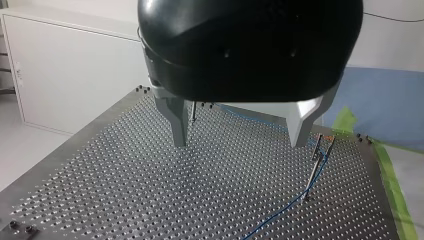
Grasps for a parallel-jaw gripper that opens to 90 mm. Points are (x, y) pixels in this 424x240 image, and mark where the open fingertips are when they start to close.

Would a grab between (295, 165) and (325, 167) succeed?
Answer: No

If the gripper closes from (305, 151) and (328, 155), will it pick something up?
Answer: Yes

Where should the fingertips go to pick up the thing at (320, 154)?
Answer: [[304, 151], [330, 156]]

